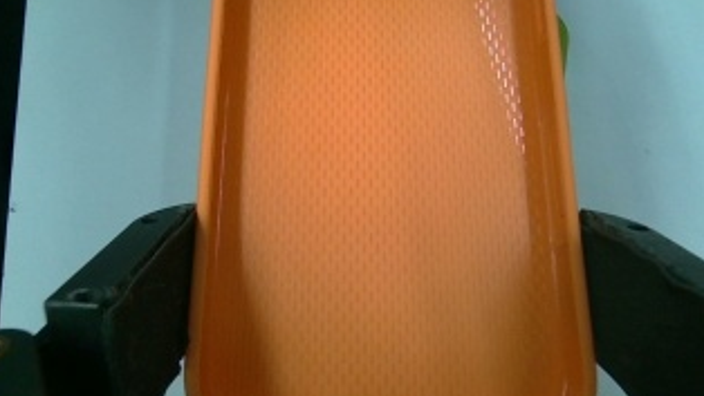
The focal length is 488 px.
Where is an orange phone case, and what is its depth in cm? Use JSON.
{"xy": [389, 208], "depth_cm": 8.8}
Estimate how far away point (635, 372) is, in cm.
7.2
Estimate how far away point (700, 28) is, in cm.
21.4
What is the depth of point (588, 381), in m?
0.078
